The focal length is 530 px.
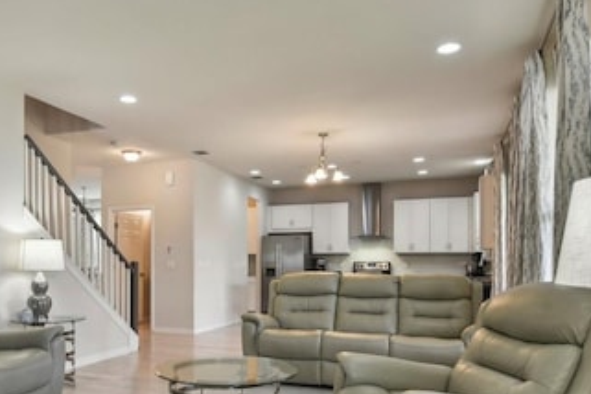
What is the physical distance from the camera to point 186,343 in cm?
670

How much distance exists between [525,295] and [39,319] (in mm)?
3734

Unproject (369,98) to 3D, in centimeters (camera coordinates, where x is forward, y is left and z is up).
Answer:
(530, -66, 90)

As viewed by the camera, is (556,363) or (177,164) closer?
(556,363)

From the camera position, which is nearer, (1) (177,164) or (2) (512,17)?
(2) (512,17)

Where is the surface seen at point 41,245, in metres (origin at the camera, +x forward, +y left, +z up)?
(4.32, 2.23, -0.42)

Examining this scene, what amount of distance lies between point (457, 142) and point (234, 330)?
13.8ft

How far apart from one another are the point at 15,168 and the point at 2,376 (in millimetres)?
2313

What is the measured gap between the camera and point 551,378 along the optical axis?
2.10 meters

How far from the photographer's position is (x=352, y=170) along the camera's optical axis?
29.9 feet

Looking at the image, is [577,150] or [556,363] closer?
[556,363]

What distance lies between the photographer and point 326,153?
7609 mm

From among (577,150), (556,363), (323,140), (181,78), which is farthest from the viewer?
(323,140)

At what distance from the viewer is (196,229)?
775cm

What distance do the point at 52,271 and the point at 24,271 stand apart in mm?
266

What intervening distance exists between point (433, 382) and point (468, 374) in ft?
0.73

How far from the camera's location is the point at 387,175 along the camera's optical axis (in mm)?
9750

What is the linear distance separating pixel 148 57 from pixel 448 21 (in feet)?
7.00

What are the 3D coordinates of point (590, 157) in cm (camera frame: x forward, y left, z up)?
(266, -133, 16)

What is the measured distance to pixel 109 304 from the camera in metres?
5.73

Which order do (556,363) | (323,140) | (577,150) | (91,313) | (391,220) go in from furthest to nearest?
(391,220) → (323,140) → (91,313) → (577,150) → (556,363)

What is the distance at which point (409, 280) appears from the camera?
5.16 metres

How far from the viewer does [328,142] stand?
6976 mm
